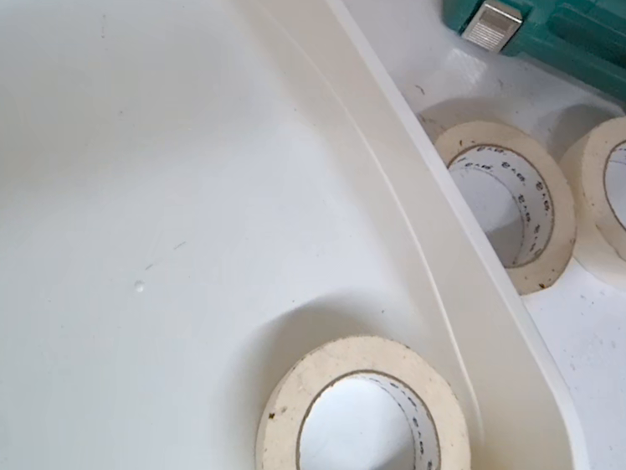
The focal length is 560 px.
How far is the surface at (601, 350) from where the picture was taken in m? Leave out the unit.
0.383

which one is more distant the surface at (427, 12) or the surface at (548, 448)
surface at (427, 12)

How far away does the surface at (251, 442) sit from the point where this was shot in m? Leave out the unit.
0.328

